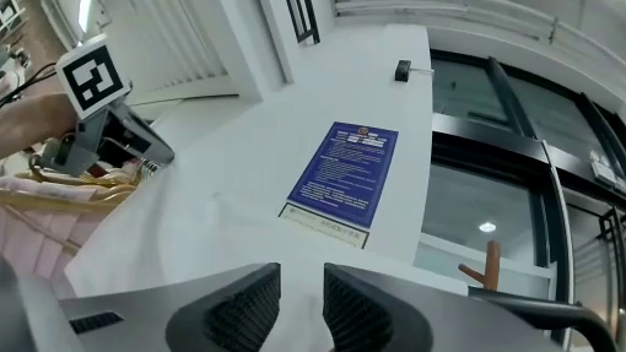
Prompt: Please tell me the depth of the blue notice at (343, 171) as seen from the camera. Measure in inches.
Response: 26.6

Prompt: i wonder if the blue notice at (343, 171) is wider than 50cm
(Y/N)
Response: N

